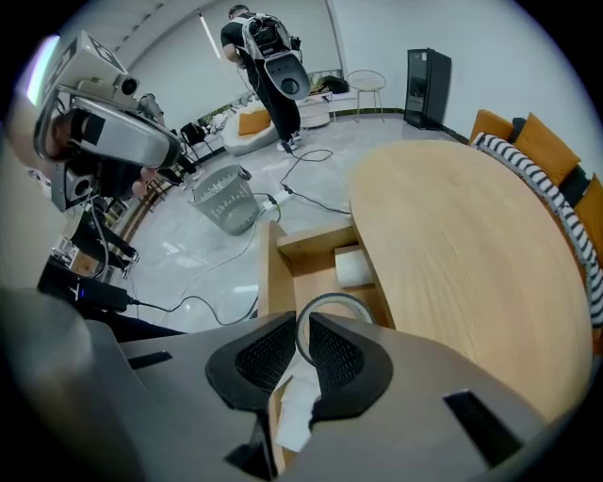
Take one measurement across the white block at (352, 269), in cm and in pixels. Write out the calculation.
Real size ≈ 6.2 cm
Edges: (348, 247), (356, 288)
Size in pixels = √((356 - 348)² + (288 - 247)²) = 42 px
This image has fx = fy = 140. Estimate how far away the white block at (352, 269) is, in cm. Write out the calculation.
Distance = focal length · real size / size in pixels = 140 · 6.2 / 42 = 20.7 cm
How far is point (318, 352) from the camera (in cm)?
8.4
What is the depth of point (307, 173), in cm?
102.3
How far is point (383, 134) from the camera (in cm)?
121.2
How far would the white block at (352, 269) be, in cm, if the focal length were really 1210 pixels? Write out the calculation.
Distance = focal length · real size / size in pixels = 1210 · 6.2 / 42 = 178.6 cm
